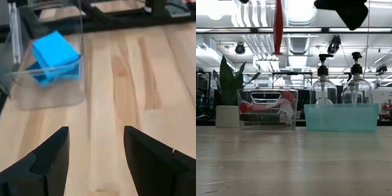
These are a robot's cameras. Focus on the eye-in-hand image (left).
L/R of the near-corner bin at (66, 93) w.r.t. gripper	Left.
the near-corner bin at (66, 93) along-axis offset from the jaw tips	28.4 centimeters.
